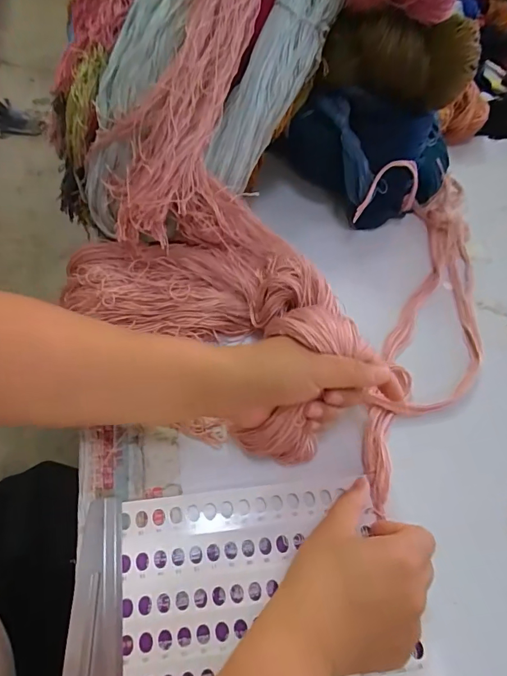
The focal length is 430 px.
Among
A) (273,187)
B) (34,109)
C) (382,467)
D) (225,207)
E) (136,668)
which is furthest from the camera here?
(34,109)

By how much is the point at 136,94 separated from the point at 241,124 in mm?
96

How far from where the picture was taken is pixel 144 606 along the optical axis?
309mm

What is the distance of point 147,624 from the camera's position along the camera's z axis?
0.996 ft

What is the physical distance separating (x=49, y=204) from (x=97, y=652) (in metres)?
1.15

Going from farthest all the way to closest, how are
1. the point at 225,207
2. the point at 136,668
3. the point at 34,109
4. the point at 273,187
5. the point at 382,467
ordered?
1. the point at 34,109
2. the point at 273,187
3. the point at 225,207
4. the point at 382,467
5. the point at 136,668

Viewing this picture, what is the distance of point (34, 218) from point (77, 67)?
0.86 m

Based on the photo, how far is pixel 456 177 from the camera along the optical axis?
1.789 ft

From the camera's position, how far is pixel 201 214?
0.41 meters

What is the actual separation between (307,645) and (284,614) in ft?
0.07

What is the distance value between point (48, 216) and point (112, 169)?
0.89m

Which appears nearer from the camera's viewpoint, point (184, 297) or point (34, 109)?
point (184, 297)

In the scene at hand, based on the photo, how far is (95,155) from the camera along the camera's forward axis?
41.2 cm

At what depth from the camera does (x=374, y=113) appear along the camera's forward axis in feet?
1.44

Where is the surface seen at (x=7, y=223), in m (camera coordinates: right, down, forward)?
(-0.678, -0.315, 1.174)

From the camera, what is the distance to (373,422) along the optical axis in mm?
386

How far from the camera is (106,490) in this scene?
1.130 ft

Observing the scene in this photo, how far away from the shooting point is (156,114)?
38.1cm

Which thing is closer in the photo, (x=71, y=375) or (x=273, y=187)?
(x=71, y=375)

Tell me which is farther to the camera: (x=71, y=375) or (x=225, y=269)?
(x=225, y=269)

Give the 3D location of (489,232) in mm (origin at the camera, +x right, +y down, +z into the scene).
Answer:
(276, -122, 524)

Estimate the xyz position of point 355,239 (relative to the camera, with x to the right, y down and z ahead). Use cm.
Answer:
(11.6, -11.2, 50.5)

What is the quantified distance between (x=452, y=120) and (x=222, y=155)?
32.9cm
